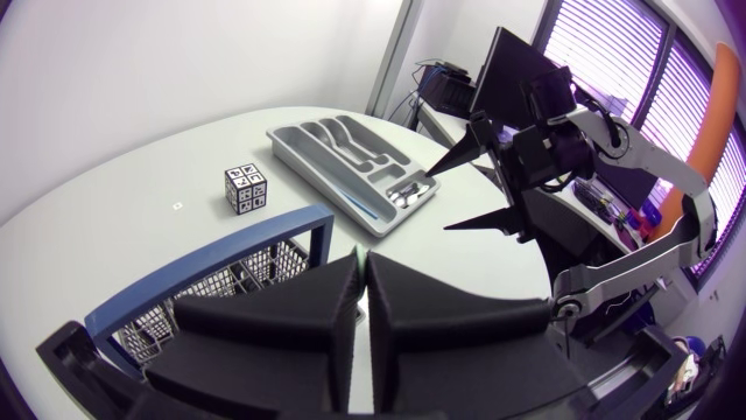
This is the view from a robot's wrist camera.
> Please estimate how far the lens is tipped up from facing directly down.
51 degrees
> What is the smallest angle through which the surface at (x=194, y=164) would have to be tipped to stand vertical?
90 degrees
